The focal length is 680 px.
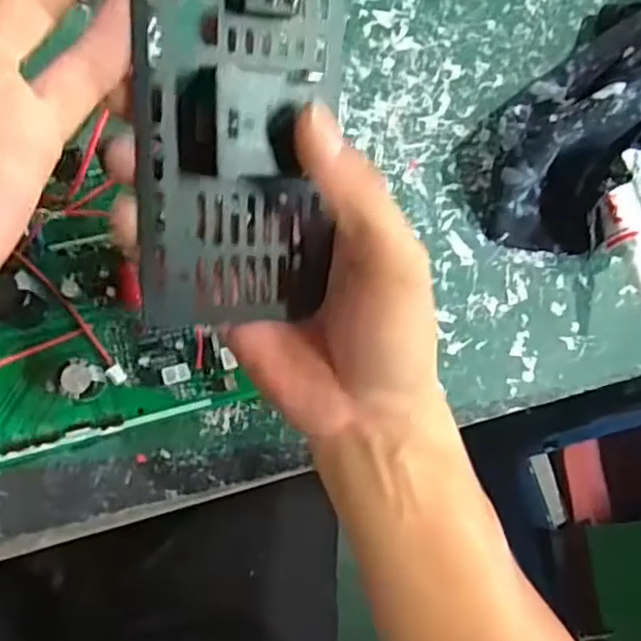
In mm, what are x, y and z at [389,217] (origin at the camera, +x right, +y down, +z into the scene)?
(22, -33, 220)

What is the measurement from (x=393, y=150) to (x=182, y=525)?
1.075ft

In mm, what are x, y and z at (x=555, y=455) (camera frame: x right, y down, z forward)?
(339, 195, 969)

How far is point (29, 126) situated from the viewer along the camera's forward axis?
19.8 cm

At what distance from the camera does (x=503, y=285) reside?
1.197 ft

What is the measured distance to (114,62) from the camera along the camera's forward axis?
0.216 metres

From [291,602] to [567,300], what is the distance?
29.1 centimetres

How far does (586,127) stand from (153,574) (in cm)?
42.4

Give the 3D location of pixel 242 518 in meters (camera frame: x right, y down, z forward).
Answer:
(-0.058, 0.149, 0.505)

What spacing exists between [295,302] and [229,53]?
90 millimetres

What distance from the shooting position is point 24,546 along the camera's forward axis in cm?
31.5

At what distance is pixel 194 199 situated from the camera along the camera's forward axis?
236 mm

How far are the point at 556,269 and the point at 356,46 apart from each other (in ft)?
0.529

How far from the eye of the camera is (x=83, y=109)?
0.694 ft

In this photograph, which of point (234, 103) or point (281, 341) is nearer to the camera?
point (234, 103)

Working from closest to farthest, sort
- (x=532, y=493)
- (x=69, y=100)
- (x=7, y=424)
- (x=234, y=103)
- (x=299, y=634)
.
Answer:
(x=69, y=100)
(x=234, y=103)
(x=7, y=424)
(x=299, y=634)
(x=532, y=493)

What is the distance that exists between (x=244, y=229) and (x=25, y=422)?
153mm

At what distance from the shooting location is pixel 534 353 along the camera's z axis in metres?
0.363

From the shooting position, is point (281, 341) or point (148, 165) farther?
point (281, 341)

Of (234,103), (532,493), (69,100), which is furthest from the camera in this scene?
(532,493)

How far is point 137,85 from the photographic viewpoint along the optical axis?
8.66 inches

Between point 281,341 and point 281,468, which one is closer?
point 281,341

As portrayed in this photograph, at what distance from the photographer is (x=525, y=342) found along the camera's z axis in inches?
14.26
